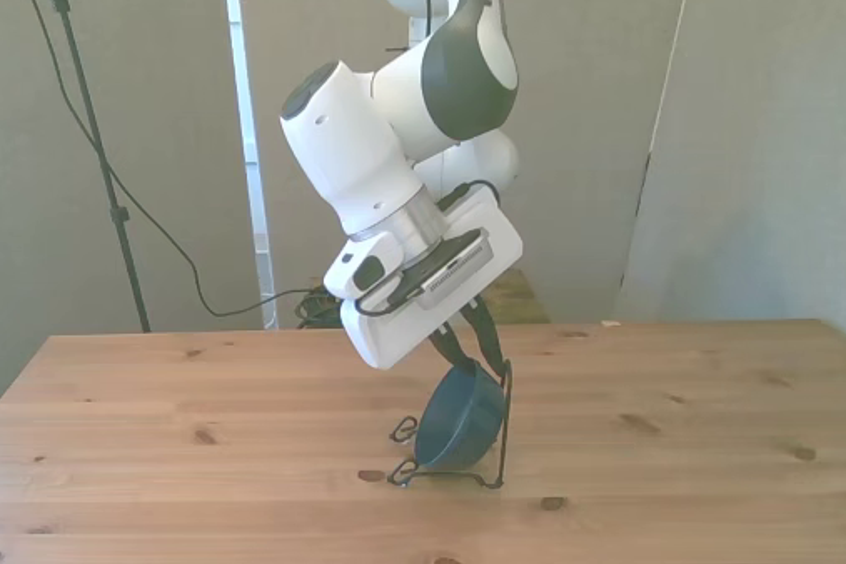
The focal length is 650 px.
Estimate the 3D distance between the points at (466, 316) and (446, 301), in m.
0.038
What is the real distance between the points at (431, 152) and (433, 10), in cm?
21.6
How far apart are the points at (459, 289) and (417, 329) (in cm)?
5.8
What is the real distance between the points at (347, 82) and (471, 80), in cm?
10.4
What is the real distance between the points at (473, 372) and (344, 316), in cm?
15.4
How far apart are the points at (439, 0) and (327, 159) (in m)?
0.281
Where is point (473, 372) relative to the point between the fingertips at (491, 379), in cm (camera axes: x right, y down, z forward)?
-2.4, -0.7, -2.2
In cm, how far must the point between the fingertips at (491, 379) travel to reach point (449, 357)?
6.3
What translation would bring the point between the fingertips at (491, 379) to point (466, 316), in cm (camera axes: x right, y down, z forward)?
-3.3, -6.5, -3.2
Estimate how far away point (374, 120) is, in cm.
56.5
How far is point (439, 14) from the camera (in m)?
0.733
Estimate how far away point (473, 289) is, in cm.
65.3
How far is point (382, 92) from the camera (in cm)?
60.1
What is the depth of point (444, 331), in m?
0.660
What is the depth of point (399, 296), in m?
0.631
